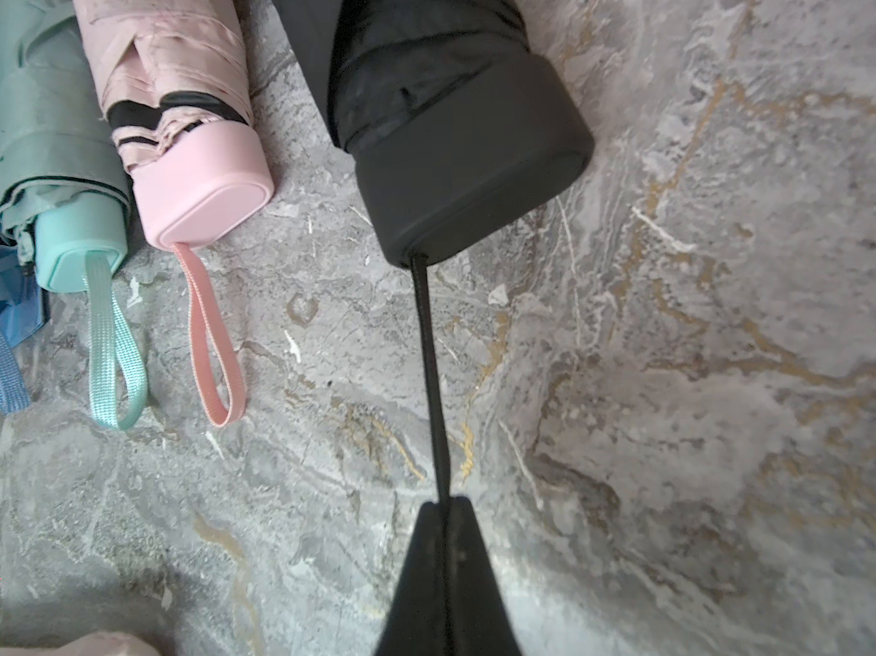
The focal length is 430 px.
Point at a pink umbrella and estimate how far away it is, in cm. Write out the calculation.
Pixel: (153, 1)
Opposite edges: (125, 166), (253, 131)
Size in the image = √((253 - 125)² + (166 - 131)²) = 133 px
Real size ≈ 5.0 cm
Distance = focal length · real size / size in the image = 430 · 5.0 / 133 = 16.2 cm
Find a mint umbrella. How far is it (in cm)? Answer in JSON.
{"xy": [58, 176], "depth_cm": 17.9}
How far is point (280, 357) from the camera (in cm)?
16.4
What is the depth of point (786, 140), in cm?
10.1
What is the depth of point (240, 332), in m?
0.174
